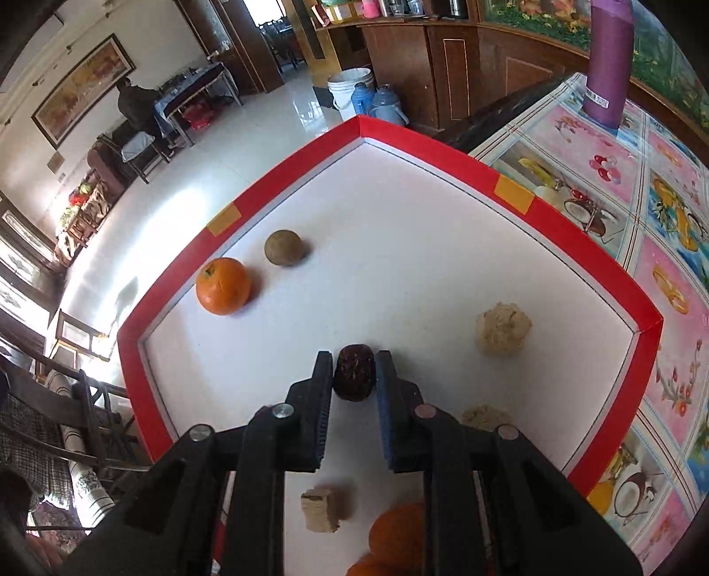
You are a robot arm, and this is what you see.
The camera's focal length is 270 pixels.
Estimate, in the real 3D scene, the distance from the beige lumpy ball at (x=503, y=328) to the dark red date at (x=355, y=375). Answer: 68 mm
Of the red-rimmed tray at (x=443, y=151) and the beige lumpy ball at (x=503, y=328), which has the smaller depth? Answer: the beige lumpy ball
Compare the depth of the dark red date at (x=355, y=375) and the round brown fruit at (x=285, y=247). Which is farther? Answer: the round brown fruit
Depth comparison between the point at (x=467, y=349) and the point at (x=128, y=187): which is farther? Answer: the point at (x=128, y=187)
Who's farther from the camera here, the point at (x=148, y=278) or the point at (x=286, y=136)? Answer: the point at (x=286, y=136)
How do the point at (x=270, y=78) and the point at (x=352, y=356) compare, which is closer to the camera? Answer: the point at (x=352, y=356)
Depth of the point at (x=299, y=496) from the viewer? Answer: 104 mm
